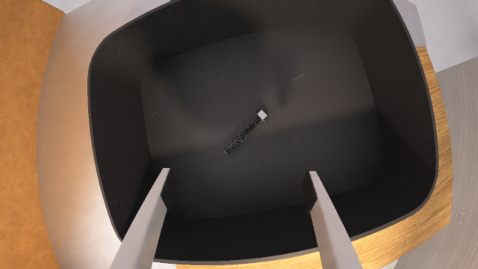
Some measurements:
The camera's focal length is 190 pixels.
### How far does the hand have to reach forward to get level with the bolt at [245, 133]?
About 0.068 m.

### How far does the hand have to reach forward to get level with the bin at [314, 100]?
About 0.087 m.

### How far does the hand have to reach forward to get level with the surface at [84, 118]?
About 0.120 m.

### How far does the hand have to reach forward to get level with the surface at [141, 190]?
About 0.026 m.

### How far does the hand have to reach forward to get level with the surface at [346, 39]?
About 0.124 m.

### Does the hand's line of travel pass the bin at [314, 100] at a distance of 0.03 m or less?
no

